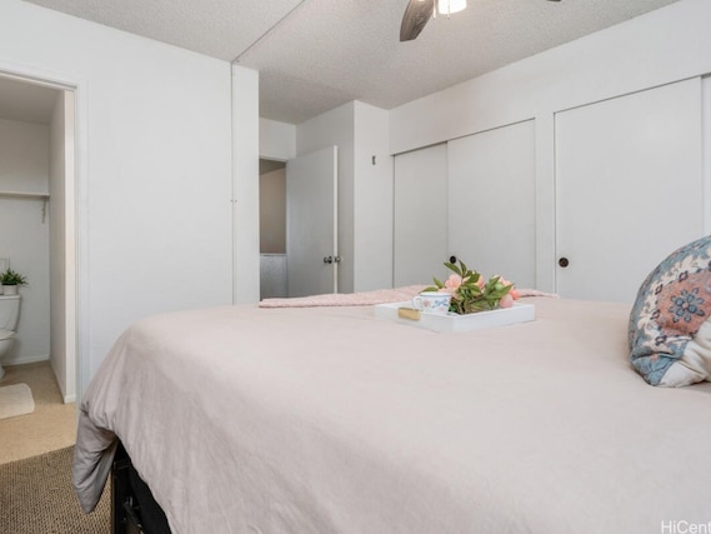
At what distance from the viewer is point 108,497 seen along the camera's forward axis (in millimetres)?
1729

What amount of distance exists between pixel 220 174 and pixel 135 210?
589 mm

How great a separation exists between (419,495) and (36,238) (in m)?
4.44

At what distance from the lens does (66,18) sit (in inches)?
89.5

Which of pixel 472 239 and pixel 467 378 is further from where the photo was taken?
pixel 472 239

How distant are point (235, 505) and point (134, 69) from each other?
8.74 ft

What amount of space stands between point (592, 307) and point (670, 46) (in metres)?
1.67

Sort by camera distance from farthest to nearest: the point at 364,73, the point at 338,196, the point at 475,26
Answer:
the point at 338,196 → the point at 364,73 → the point at 475,26

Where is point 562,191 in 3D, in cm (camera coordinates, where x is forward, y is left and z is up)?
(263, -132, 48)

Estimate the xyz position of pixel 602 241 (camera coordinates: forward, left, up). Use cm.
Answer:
(246, -148, 15)

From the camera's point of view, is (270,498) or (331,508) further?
(270,498)

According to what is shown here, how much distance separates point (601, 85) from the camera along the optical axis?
2407 millimetres

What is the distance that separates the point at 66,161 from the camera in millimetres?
2526

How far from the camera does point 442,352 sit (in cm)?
82

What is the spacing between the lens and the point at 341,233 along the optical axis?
371 cm

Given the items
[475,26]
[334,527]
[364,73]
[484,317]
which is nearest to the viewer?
[334,527]

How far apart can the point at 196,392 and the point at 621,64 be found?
9.01ft

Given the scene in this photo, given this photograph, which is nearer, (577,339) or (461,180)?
(577,339)

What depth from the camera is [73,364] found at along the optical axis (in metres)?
2.80

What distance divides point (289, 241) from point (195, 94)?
1675 millimetres

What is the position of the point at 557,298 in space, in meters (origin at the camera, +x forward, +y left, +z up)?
(1.80, -0.88, -0.14)

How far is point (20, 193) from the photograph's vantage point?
3504 mm

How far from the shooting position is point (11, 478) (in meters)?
1.81
